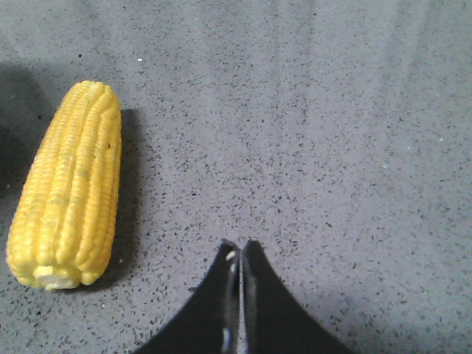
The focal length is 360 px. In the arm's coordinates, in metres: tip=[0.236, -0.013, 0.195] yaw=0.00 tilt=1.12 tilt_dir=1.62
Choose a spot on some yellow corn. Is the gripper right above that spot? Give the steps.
Yellow corn: at (61, 235)
Going straight down, the gripper lands at: (259, 350)
Error right in the picture ≈ -0.091 m
Error up in the picture ≈ 0.043 m
Picture right, in the arm's axes = (cos(yaw), sin(yaw)) = (cos(0.00), sin(0.00)) = (1.000, 0.000)
Picture up, in the arm's axes = (-sin(yaw), cos(yaw)) = (0.000, 1.000)
Move = error right × picture right + error up × picture up = -0.091 × (1.000, 0.000) + 0.043 × (0.000, 1.000) = (-0.091, 0.043) m
Target = tip + move = (0.236, -0.013) + (-0.091, 0.043) = (0.145, 0.030) m
Distance to move = √((-0.091)² + 0.043²) = 0.101 m
Lined up (within 0.02 m)? 0.101 ≥ 0.02, so no
